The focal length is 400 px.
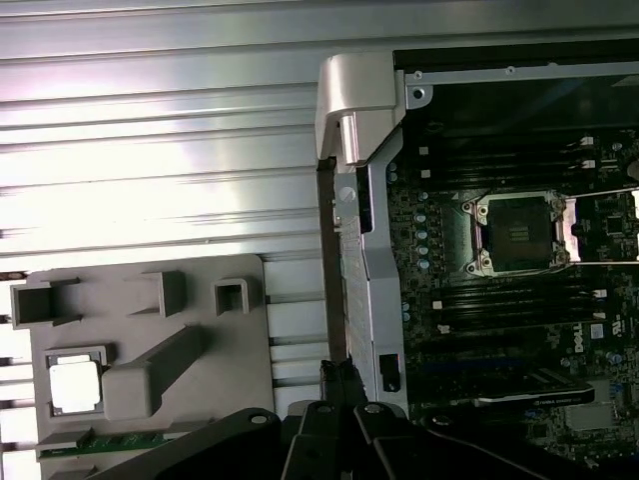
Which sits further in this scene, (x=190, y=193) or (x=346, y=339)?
(x=190, y=193)

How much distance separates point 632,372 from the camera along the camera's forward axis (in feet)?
1.191

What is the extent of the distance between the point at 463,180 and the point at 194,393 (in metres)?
0.315

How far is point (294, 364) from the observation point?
372 millimetres

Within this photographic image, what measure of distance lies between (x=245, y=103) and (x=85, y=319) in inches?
9.82

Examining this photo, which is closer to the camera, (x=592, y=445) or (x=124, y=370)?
(x=124, y=370)

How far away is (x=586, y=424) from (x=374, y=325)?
0.292 m

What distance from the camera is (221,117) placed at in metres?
0.370

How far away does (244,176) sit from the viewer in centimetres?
37.1

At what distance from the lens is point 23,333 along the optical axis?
36.7 centimetres

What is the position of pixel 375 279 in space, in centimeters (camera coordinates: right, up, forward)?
(3.0, -1.6, 20.5)

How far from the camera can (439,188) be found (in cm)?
35.6

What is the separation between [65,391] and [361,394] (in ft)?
1.061

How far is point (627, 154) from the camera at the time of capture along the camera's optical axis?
364 mm

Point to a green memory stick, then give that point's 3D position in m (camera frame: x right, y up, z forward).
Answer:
(100, 439), at (-0.195, -0.172, 0.352)

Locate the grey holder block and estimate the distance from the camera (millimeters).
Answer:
(172, 294), 343 millimeters

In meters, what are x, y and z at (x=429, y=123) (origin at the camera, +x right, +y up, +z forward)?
(0.089, 0.098, 0.313)

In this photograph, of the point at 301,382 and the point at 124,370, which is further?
the point at 301,382

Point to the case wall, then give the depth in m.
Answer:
[350, 199], 0.221 m

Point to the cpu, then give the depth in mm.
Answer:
[77,385], 347 mm

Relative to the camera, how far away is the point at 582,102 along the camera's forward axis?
0.279m
